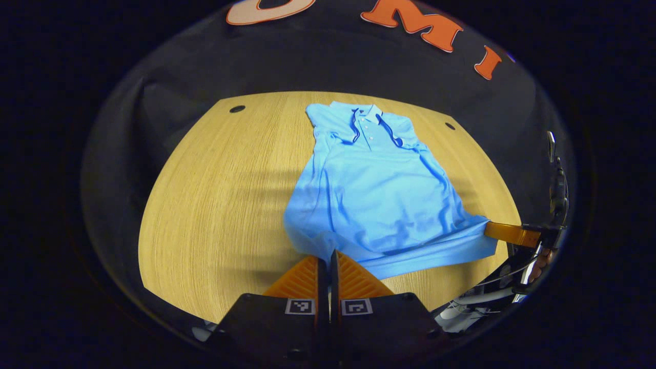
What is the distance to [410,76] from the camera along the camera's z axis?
1.340ft

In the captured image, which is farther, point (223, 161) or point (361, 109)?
point (361, 109)

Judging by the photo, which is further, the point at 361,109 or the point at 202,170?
the point at 361,109

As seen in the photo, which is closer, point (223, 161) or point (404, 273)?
point (404, 273)

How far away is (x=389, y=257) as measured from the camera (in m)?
0.19

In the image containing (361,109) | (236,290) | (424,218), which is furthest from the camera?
(361,109)

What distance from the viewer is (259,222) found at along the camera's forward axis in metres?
0.23

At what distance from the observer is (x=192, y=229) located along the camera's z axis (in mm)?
196

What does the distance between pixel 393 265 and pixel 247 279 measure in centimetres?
20.1

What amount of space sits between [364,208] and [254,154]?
24.5cm

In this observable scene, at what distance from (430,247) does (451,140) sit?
0.49m

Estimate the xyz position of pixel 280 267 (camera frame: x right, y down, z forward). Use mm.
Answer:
(-64, 119, 191)

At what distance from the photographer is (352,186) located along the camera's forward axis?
27.6cm

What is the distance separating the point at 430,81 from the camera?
0.41m

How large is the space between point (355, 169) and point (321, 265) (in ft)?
0.72

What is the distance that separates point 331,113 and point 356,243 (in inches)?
15.19

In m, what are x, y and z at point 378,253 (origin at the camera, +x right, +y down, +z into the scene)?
(0.070, 0.100, 0.202)

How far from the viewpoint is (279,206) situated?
24.5 cm

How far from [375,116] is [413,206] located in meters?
0.33

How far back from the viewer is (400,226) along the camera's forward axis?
0.776 feet

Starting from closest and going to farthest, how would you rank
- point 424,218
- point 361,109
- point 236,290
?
point 236,290 < point 424,218 < point 361,109

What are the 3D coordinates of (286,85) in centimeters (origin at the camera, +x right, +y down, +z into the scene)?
(-15.3, -43.6, 47.8)

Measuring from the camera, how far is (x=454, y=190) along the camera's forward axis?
287mm
